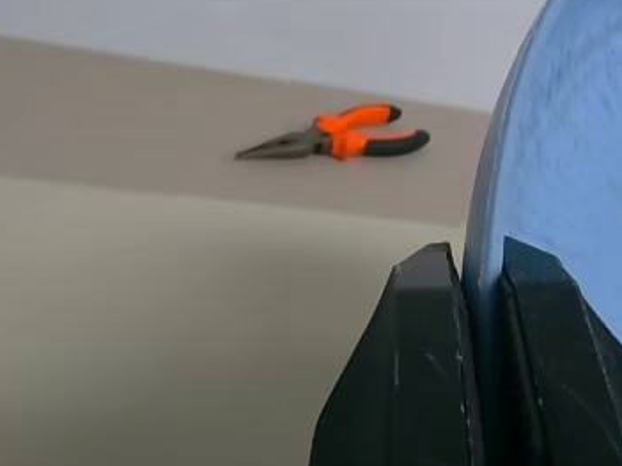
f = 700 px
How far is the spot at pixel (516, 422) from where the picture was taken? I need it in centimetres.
Close to 6.7 cm.
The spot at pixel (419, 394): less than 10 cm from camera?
Yes
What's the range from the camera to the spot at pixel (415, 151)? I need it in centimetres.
I'd say 56.5 cm.
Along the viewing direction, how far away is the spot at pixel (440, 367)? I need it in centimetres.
Approximately 6.7 cm.
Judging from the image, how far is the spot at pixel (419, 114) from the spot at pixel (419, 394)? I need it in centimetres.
Around 57.0 cm.
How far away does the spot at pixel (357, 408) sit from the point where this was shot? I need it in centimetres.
The spot at pixel (357, 408) sits about 6.7 cm away.
